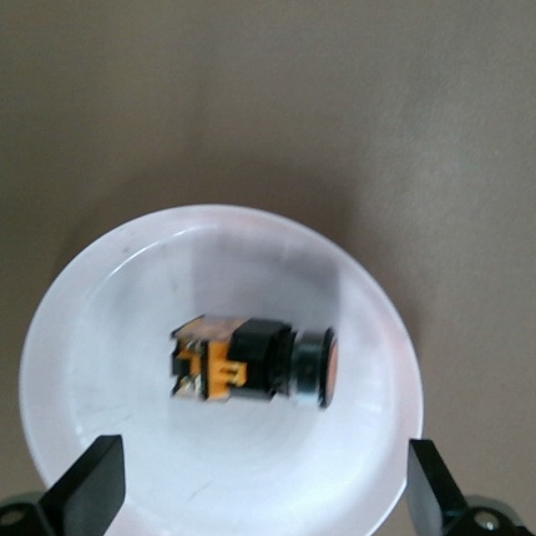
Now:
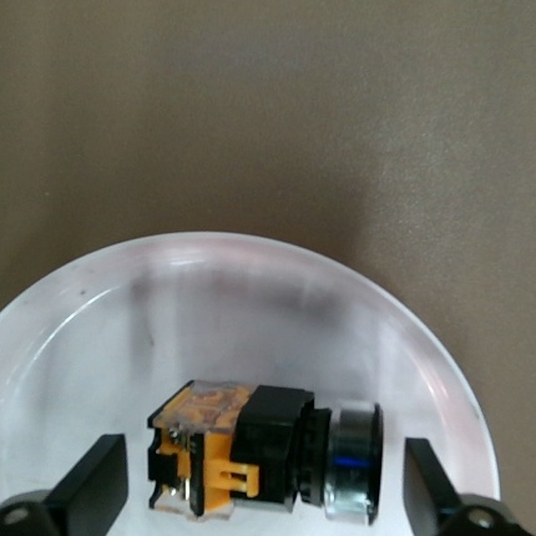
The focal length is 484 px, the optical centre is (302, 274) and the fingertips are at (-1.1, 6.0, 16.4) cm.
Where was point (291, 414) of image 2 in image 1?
[269, 332]
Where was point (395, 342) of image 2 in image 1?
[350, 288]
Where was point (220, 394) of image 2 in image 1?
[222, 322]
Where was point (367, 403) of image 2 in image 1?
[323, 327]
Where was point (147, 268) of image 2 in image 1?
[172, 232]
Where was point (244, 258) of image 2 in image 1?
[241, 225]
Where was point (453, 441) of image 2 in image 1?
[390, 362]
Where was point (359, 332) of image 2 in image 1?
[325, 281]
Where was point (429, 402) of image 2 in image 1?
[374, 332]
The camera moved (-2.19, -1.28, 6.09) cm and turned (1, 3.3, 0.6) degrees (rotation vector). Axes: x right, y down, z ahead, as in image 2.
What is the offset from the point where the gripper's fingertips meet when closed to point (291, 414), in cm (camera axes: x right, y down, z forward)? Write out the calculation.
In image 1: (269, 332)
Lens distortion: small
With the camera's turn undone = (269, 332) rotated by (-1, -3.3, -0.6) degrees = (241, 341)
Shift in y = 341 - 414 = -73 px
Pixels from centre = 341 - 274 = 67 px
Depth = (focal length * move down - pixels from centre * move ahead) / shift = (484 * (-1.28) - 67 * 6.09) / (-73) = (-619.52 - 408.03) / (-73) = -1027.55 / (-73) = 14.1 cm
Right of the camera = (x - centre x) * depth / focal length = (291 - 302) * 14.1 / 484 = -0.3 cm
Down from the camera = (y - centre y) * depth / focal length = (414 - 274) * 14.1 / 484 = 4.1 cm
From the fingertips = (right, down, depth) - fingertips = (-0.3, 4.1, 14.1) - (-1.1, 6.0, 16.4) = (0.8, -1.9, -2.3) cm
Would closing now pinch that exact spot? no
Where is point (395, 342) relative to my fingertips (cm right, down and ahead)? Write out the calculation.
In image 1: (350, 288)
Lens distortion: small
With the camera's turn undone = (350, 288) rotated by (-1, -3.3, -0.6) degrees = (322, 296)
Shift in x = 322 - 395 = -73 px
Pixels from centre = 322 - 302 = 20 px
Depth = (focal length * move right - pixels from centre * move ahead) / shift = (484 * (-2.19) - 20 * 6.09) / (-73) = (-1059.96 - 121.8) / (-73) = -1181.76 / (-73) = 16.2 cm
Right of the camera = (x - centre x) * depth / focal length = (395 - 302) * 16.2 / 484 = 3.1 cm
Down from the camera = (y - centre y) * depth / focal length = (342 - 274) * 16.2 / 484 = 2.3 cm
From the fingertips = (right, down, depth) - fingertips = (3.1, 2.3, 16.2) - (-1.1, 6.0, 16.4) = (4.2, -3.7, -0.2) cm
Would closing now pinch that exact spot? no
